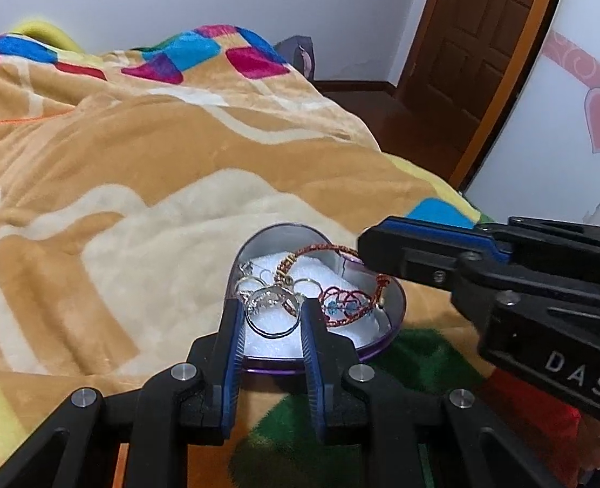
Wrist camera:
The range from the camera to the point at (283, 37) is 1413 mm.
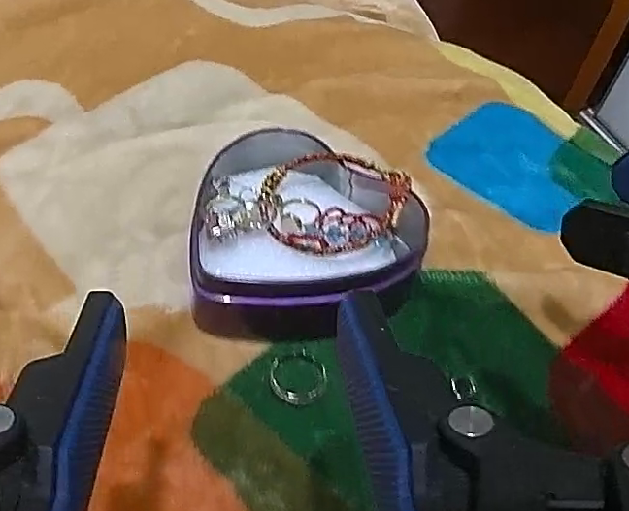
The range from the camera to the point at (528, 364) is 245 mm.
